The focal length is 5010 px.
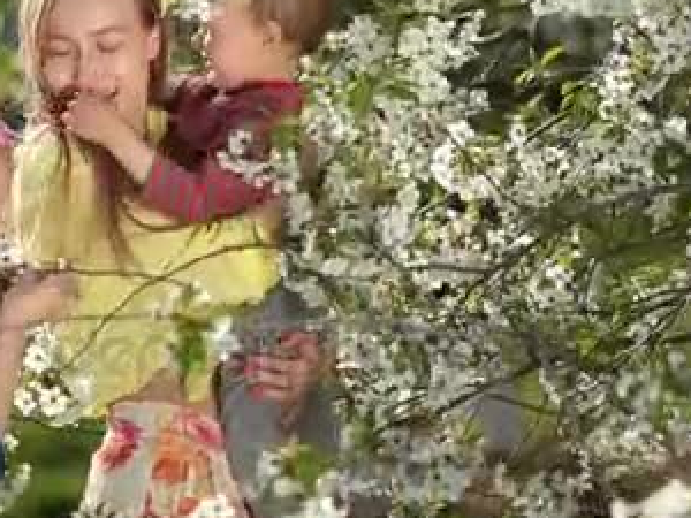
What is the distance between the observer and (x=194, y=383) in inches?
247

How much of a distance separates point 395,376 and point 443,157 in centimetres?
36

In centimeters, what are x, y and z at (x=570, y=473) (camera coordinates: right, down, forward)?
(26, 25, 583)

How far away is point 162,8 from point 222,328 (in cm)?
151

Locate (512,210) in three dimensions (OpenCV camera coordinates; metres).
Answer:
(0.20, -0.06, 5.87)

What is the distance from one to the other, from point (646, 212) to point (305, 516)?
1362 mm

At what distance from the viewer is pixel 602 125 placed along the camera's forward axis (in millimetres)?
5939

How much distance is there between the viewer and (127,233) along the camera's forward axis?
20.7 feet

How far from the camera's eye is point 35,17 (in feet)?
20.5

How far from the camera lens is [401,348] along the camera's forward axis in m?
5.38

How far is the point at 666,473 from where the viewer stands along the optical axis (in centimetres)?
553

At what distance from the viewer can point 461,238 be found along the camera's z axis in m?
5.93

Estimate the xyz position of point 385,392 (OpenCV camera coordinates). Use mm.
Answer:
(45, 150, 5638)

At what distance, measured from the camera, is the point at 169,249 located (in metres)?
6.33

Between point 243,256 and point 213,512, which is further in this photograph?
point 243,256

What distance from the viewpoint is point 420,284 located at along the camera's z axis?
569cm

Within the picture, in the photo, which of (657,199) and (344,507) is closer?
(344,507)

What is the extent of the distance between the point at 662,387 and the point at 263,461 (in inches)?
16.7

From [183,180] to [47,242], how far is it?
326 millimetres

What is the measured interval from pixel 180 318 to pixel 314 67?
78cm

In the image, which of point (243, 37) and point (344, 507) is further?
point (243, 37)
